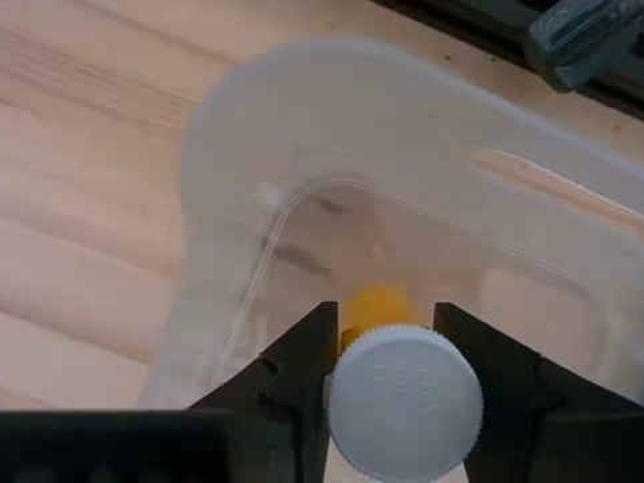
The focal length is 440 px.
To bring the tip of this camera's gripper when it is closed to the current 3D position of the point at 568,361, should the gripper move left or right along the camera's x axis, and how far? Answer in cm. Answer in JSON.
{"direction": "right", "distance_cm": 6.7}

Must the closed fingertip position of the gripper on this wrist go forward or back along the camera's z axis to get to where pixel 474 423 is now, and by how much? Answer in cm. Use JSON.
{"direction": "back", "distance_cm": 4.2}

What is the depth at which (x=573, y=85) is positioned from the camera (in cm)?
11.8

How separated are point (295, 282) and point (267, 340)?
0.070 feet

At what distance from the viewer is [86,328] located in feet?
0.47

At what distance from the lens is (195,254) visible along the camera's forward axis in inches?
5.63

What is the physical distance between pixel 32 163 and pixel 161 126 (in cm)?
4.1

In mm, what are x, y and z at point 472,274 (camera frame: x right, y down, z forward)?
(51, 11, 143)

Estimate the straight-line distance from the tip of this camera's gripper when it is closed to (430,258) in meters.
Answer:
0.04

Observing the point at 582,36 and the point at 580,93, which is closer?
the point at 582,36

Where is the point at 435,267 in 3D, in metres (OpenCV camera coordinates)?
(0.038, 0.009, 0.142)

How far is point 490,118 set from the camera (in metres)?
0.14

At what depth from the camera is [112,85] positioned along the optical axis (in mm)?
139

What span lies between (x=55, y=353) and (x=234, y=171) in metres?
0.08

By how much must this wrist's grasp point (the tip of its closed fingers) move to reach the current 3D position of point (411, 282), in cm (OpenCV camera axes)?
(1.1, -0.6, 3.5)

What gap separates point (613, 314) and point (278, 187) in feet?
0.40

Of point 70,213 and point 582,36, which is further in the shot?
point 70,213

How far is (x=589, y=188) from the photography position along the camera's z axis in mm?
141

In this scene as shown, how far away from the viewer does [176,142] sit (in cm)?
14.0

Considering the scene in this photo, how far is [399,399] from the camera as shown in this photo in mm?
66

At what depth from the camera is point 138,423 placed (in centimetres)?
3.5

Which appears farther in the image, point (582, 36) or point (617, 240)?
point (617, 240)

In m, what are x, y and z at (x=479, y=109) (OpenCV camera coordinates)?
(0.052, -0.043, 0.139)

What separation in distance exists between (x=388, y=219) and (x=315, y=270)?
0.03m

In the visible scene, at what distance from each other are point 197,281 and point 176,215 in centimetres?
2.2
